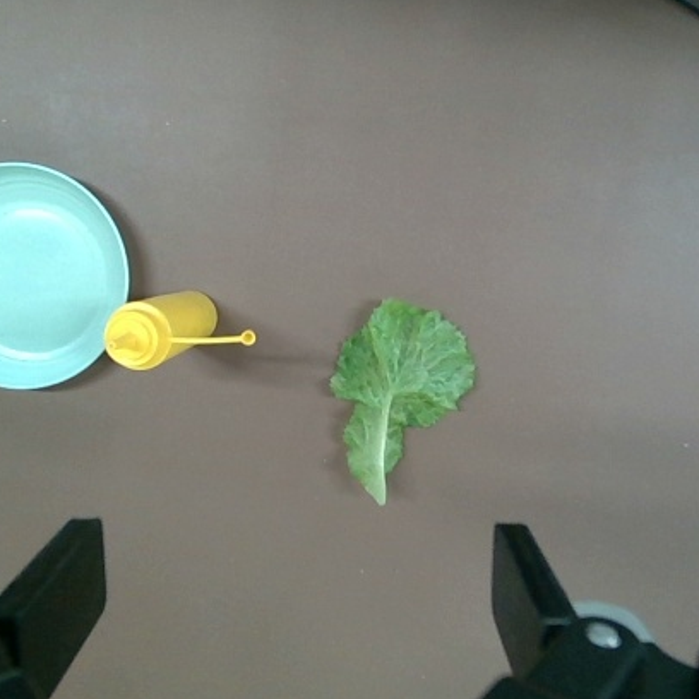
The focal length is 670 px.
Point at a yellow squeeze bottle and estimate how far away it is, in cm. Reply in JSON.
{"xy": [151, 329], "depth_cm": 44.8}
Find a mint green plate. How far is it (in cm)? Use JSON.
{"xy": [19, 256], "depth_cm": 59.1}
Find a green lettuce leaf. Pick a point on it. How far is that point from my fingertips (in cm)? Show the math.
Where the fingertips would meet: at (305, 539), depth ~ 16.4 cm
Green lettuce leaf: at (406, 364), depth ~ 58.0 cm
Ahead = object depth - fingertip depth = 58.0 - 16.4 = 41.6 cm
Right of the fingertips ~ 6.2 cm
Down from the fingertips ~ -0.2 cm
Total distance = sqrt(ahead**2 + right**2 + down**2) = sqrt(41.6**2 + 6.2**2 + (-0.2)**2) = 42.1 cm
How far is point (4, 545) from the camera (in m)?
0.622
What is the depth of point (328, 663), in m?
0.622
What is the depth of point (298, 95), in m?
0.581
